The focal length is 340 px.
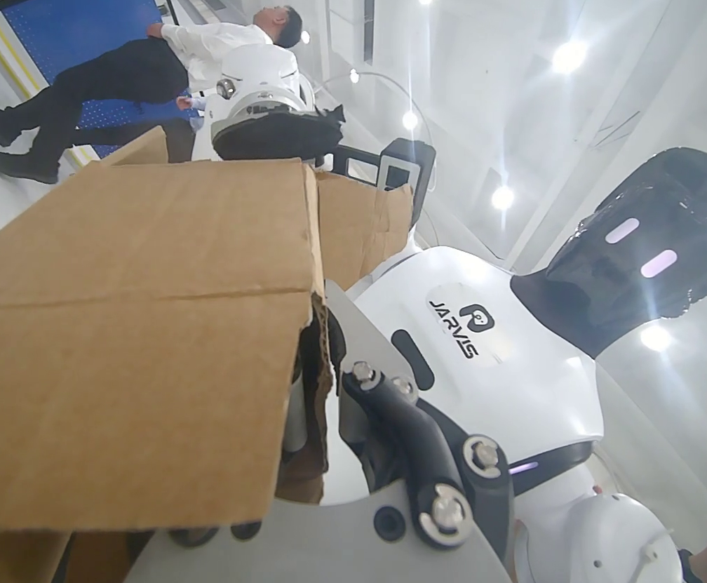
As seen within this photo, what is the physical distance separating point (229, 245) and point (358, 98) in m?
6.487

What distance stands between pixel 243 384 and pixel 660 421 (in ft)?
16.073

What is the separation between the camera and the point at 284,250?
84 millimetres

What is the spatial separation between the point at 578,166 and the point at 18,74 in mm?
5119

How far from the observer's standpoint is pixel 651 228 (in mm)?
371

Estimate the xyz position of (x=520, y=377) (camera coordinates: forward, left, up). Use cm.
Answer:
(32.8, -15.7, -8.1)

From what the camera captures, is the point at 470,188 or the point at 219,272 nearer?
the point at 219,272

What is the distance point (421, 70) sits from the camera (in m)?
4.587

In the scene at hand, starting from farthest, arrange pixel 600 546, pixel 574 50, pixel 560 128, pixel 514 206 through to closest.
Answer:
1. pixel 514 206
2. pixel 560 128
3. pixel 574 50
4. pixel 600 546

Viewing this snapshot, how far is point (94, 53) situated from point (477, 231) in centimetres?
485.0

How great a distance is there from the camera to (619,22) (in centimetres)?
307.0

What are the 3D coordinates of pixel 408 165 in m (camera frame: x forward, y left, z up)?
(0.236, -0.038, 0.087)

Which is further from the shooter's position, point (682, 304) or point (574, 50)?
point (574, 50)

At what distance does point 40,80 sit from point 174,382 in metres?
3.222

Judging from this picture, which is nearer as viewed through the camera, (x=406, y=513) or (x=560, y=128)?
(x=406, y=513)

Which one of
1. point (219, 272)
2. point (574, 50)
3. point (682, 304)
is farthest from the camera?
point (574, 50)

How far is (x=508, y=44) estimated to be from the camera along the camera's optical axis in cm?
375.0

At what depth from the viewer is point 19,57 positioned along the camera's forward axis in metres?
1.823

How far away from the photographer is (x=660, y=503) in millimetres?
3680

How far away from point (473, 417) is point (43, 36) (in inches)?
123.24

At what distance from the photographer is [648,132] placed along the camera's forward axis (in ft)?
10.766

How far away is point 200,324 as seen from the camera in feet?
0.218

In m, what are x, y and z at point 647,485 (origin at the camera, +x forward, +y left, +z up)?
(3.746, -3.263, -2.138)
